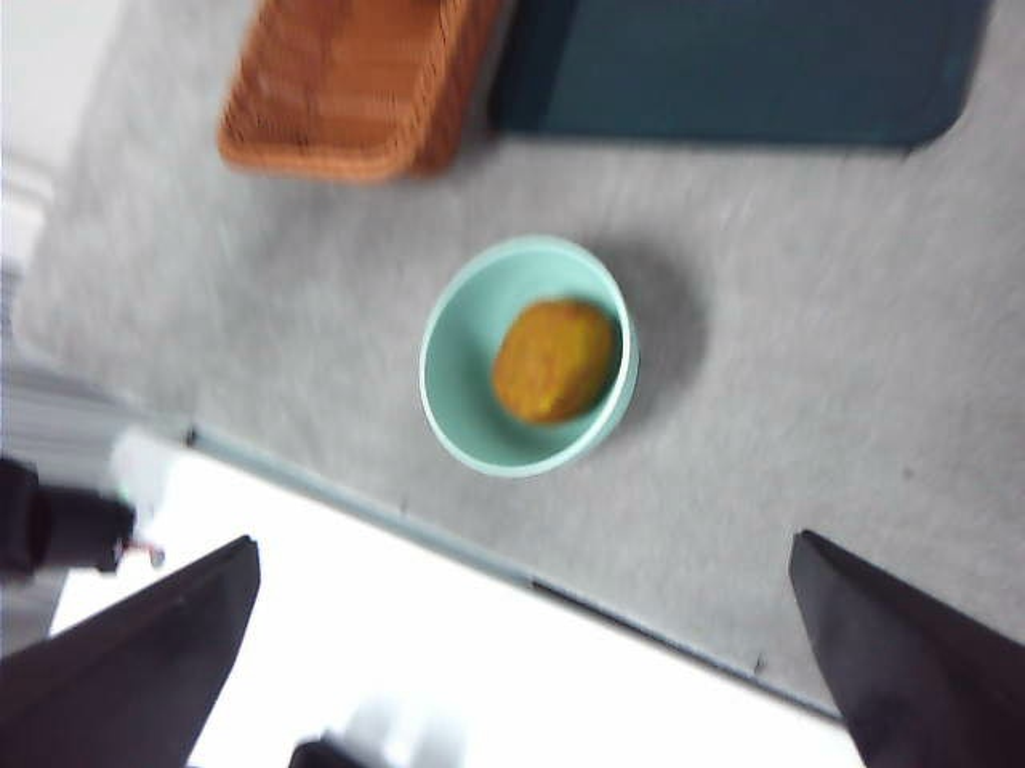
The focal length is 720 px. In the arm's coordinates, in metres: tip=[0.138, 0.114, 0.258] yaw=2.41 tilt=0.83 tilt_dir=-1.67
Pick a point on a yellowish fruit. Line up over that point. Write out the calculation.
Yellowish fruit: at (554, 360)
Spot straight below the gripper: (819, 573)
Offset right in the image: about -0.104 m
Offset up in the image: about 0.100 m
Image right, in the arm's axes = (cos(yaw), sin(yaw)) = (cos(2.41), sin(2.41)) = (-0.744, 0.668)
Image up, in the arm's axes = (-sin(yaw), cos(yaw)) = (-0.668, -0.744)
Move = offset right * image right + offset up * image up = -0.104 * (-0.744, 0.668) + 0.100 * (-0.668, -0.744) = (0.011, -0.144) m
New position = tip + move = (0.138, 0.114) + (0.011, -0.144) = (0.149, -0.030) m
Distance to move = sqrt(0.011^2 + (-0.144)^2) = 0.144 m
Lined up already (within 0.02 m)? 0.144 >= 0.02, so no
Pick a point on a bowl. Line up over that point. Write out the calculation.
Bowl: at (457, 410)
Spot straight below the gripper: (819, 573)
Offset right in the image: about -0.165 m
Offset up in the image: about 0.082 m
Image right, in the arm's axes = (cos(yaw), sin(yaw)) = (cos(2.41), sin(2.41)) = (-0.744, 0.668)
Image up, in the arm's axes = (-sin(yaw), cos(yaw)) = (-0.668, -0.744)
Move = offset right * image right + offset up * image up = -0.165 * (-0.744, 0.668) + 0.082 * (-0.668, -0.744) = (0.068, -0.171) m
New position = tip + move = (0.138, 0.114) + (0.068, -0.171) = (0.206, -0.057) m
Distance to move = sqrt(0.068^2 + (-0.171)^2) = 0.184 m
Lined up already (within 0.02 m)? 0.184 >= 0.02, so no
